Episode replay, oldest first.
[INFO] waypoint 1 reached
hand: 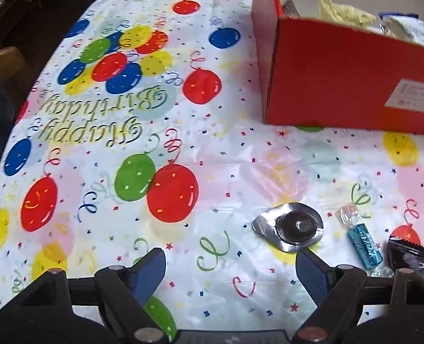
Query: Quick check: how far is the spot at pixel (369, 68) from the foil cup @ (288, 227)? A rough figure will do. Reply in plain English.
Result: The distance from the spot at pixel (369, 68) to the foil cup @ (288, 227) is 130 mm.
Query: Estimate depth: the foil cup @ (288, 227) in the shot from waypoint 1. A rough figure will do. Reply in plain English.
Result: In camera coordinates, the foil cup @ (288, 227) in the shot from waypoint 1 has a depth of 188 mm.
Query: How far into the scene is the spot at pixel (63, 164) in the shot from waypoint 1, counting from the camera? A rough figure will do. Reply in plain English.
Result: Looking through the camera, the spot at pixel (63, 164) in the shot from waypoint 1 is about 235 mm away.
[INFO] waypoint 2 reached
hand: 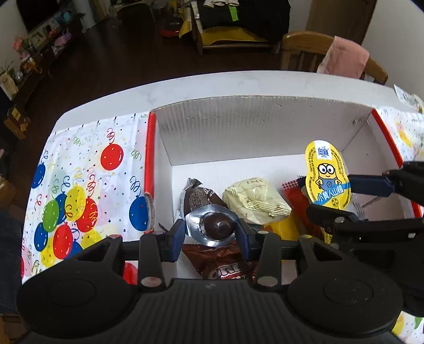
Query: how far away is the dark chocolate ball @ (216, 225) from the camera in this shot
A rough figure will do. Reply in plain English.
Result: The estimated depth of the dark chocolate ball @ (216, 225) from the camera is 151 mm.
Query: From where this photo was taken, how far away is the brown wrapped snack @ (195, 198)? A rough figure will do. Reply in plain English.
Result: The picture puts the brown wrapped snack @ (195, 198) at a depth of 205 mm.
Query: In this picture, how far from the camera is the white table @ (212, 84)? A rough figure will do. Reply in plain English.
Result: The white table @ (212, 84) lies at roughly 351 mm from the camera.
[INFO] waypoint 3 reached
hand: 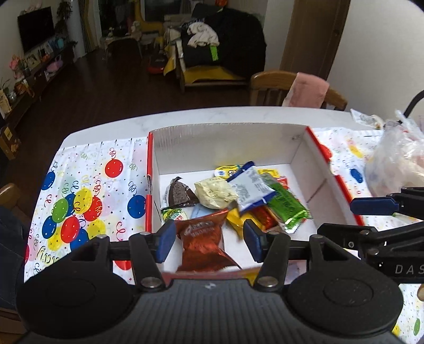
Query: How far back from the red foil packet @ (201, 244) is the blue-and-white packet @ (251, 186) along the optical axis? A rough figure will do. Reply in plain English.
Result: From the viewpoint, the blue-and-white packet @ (251, 186) is farther than the red foil packet @ (201, 244) by approximately 81 mm.
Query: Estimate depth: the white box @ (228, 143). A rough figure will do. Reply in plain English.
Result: In camera coordinates, the white box @ (228, 143) has a depth of 341 mm.
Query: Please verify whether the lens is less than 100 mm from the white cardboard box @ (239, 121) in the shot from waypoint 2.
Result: no
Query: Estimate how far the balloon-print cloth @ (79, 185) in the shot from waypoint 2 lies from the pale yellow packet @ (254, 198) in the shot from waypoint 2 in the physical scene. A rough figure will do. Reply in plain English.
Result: The straight-line distance between the pale yellow packet @ (254, 198) in the shot from waypoint 2 and the balloon-print cloth @ (79, 185) in the shot from waypoint 2 is 258 mm.
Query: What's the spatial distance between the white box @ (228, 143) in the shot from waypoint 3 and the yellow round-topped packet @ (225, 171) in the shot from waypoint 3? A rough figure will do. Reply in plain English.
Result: The straight-line distance between the white box @ (228, 143) in the shot from waypoint 3 and the yellow round-topped packet @ (225, 171) in the shot from waypoint 3 is 62 mm.
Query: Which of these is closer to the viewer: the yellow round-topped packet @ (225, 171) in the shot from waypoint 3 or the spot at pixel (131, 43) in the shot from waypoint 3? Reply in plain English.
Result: Between the yellow round-topped packet @ (225, 171) in the shot from waypoint 3 and the spot at pixel (131, 43) in the shot from waypoint 3, the one that comes first in depth is the yellow round-topped packet @ (225, 171) in the shot from waypoint 3.
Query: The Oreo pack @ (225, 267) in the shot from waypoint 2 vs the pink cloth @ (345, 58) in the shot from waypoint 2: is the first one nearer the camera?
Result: yes
